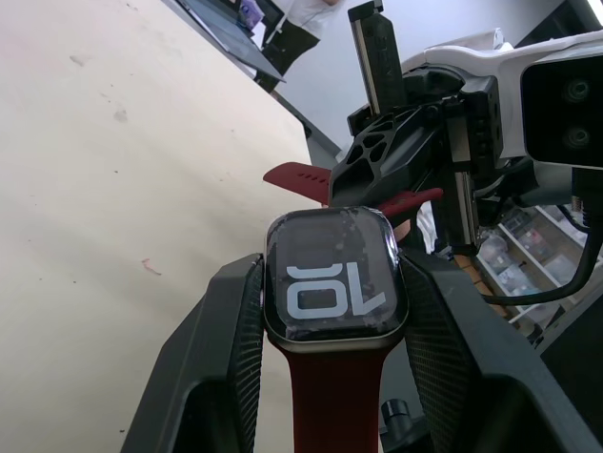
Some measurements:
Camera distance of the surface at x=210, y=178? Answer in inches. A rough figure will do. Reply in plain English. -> From the lens, the surface at x=210, y=178 is about 11 in away.
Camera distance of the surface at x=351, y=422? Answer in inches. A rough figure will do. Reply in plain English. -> From the lens, the surface at x=351, y=422 is about 4 in away.
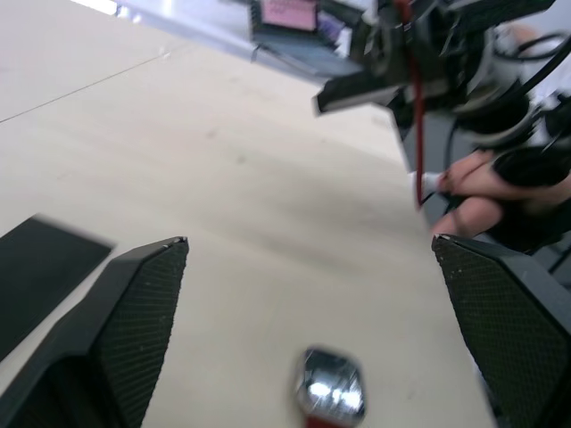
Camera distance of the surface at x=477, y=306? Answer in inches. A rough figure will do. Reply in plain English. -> From the lens, the surface at x=477, y=306 is about 3 in away.
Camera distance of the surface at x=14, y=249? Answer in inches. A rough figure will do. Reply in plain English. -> From the lens, the surface at x=14, y=249 is about 8 in away.
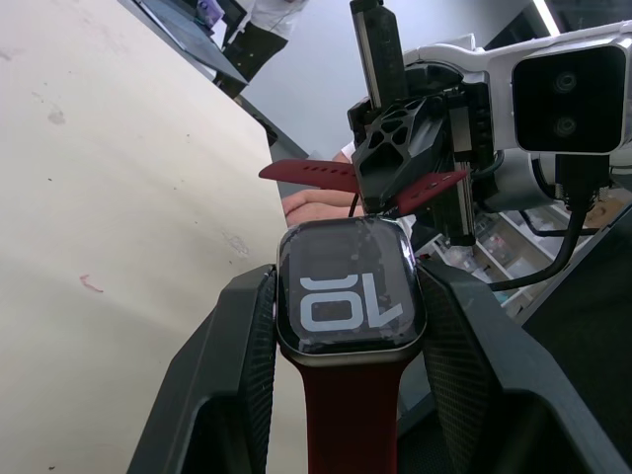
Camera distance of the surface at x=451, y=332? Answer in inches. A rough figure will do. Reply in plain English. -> From the lens, the surface at x=451, y=332 is about 3 in away.
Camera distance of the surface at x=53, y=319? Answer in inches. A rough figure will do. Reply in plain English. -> From the lens, the surface at x=53, y=319 is about 6 in away.
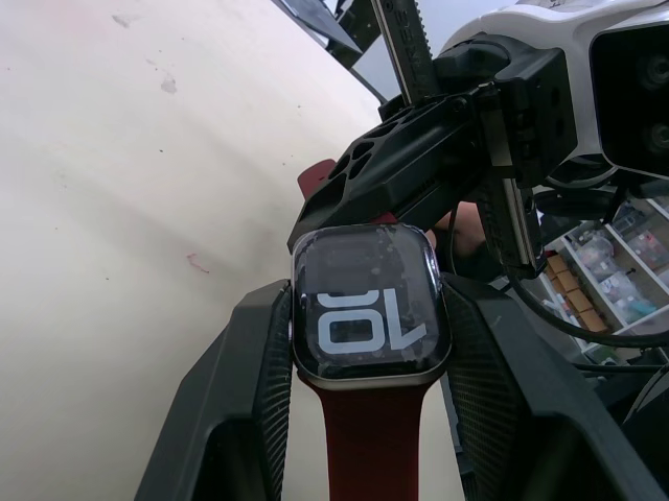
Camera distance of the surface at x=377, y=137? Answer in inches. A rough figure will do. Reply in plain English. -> From the lens, the surface at x=377, y=137 is about 5 in away.
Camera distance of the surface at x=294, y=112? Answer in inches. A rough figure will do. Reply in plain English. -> From the lens, the surface at x=294, y=112 is about 13 in away.
